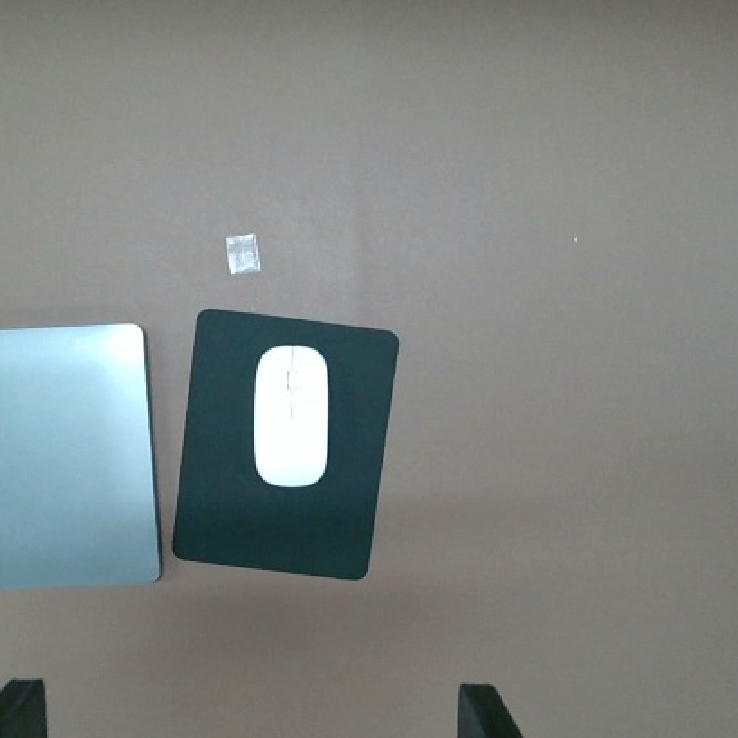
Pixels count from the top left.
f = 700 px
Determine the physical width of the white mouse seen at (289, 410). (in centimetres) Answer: 5.8 centimetres.
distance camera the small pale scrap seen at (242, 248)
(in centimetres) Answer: 55.3 centimetres.
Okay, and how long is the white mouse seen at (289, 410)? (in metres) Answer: 0.114 metres.
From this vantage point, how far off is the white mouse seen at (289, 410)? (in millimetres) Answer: 566 millimetres.
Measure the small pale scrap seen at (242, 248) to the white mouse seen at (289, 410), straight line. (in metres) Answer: 0.134 metres.
